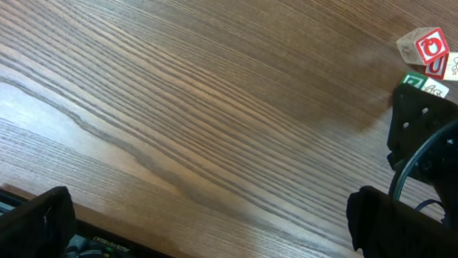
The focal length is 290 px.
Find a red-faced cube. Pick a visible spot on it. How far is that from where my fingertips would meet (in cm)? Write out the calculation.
Where the fingertips would meet: pixel (213, 202), depth ≈ 9.5 cm
Red-faced cube: pixel (423, 46), depth ≈ 30.1 cm
Forward = object depth − fingertip depth = 30.1 − 9.5 = 20.6 cm
Right of the fingertips ≈ 21.5 cm
Down from the fingertips ≈ -8.7 cm
Distance = √(forward² + right² + down²) = √(20.6² + 21.5² + (-8.7)²) = 31.0 cm
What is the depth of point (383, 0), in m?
0.319
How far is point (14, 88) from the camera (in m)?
0.320
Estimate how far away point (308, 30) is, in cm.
32.2
